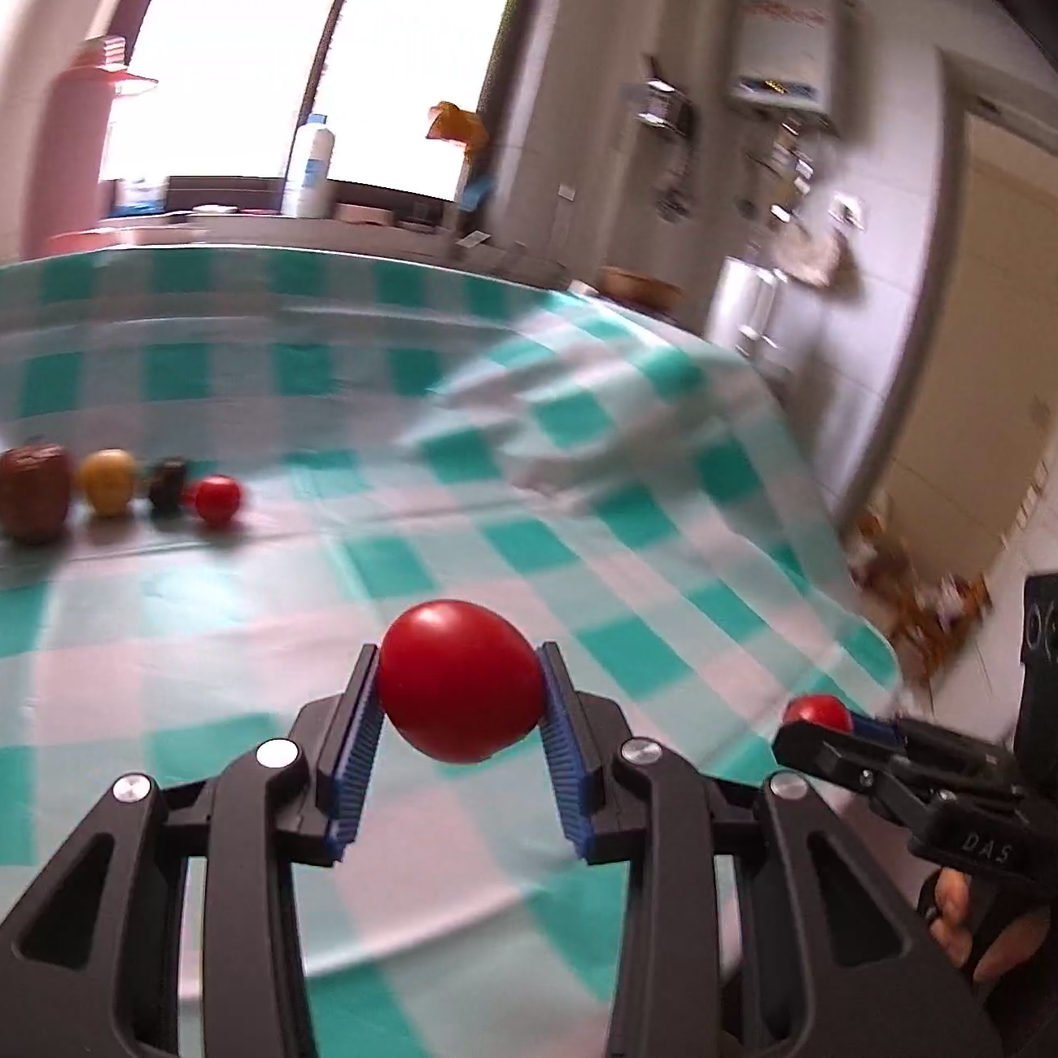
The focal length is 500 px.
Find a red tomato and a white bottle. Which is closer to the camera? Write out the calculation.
Red tomato: at (462, 688), depth ≈ 10.0 cm
White bottle: at (308, 192), depth ≈ 84.8 cm
Depths: 10.0 < 84.8
Closer to the camera: red tomato
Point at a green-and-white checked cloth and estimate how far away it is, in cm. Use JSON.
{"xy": [426, 431], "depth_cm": 43.3}
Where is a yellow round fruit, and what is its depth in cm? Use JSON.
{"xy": [109, 475], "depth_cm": 26.1}
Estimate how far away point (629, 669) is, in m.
0.27
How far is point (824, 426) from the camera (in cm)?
105.6
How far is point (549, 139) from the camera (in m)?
1.00
